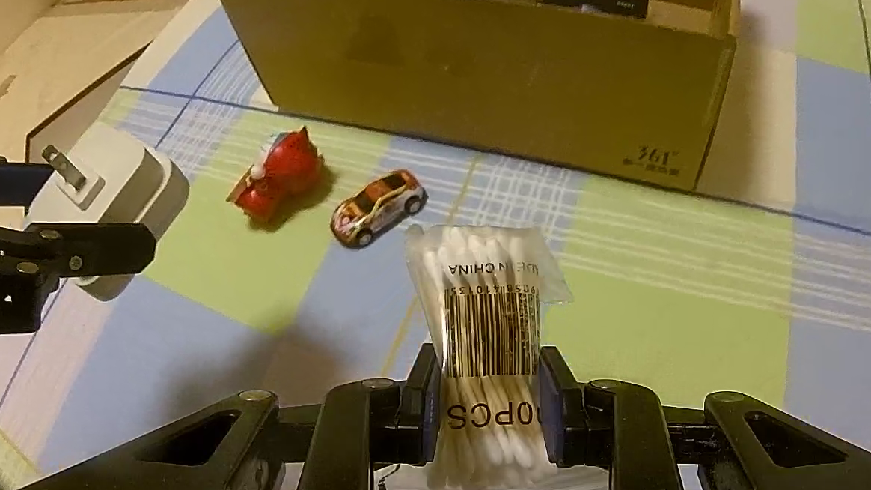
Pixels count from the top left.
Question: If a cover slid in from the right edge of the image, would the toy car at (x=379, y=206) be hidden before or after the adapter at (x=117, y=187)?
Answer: Before

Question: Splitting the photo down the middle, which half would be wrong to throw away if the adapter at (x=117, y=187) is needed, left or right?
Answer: Left

